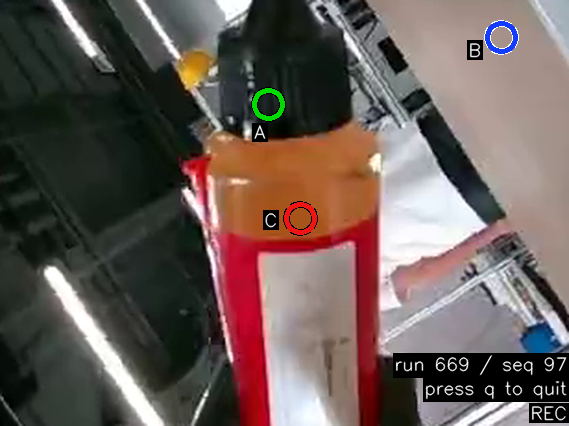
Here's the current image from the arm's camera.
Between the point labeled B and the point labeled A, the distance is 0.32 metres.
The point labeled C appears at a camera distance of 0.11 metres.
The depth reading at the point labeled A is 0.11 metres.
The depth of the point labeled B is 0.39 metres.
